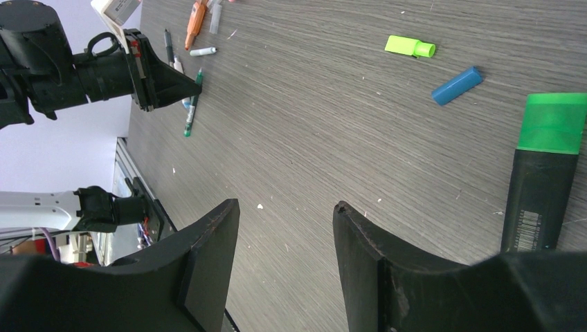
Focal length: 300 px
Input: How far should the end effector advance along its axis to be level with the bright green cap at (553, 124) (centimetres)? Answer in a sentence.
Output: To be level with the bright green cap at (553, 124), the gripper must still advance 3.9 centimetres.
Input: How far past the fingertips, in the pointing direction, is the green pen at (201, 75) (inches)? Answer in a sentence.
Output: Projected onto the approach axis, the distance from the fingertips to the green pen at (201, 75) comes to 13.6 inches.
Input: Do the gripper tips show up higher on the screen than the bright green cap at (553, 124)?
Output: No.
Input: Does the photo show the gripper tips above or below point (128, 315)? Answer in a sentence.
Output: The gripper tips appear above point (128, 315) in the photo.
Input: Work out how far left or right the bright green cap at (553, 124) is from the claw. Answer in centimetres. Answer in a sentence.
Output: Lining my fingers up with the bright green cap at (553, 124) takes a sideways move of 14.6 centimetres to the right.
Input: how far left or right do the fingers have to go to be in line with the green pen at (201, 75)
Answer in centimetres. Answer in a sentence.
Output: Taken left-right from the claw, the green pen at (201, 75) is located 13.9 centimetres to the left.
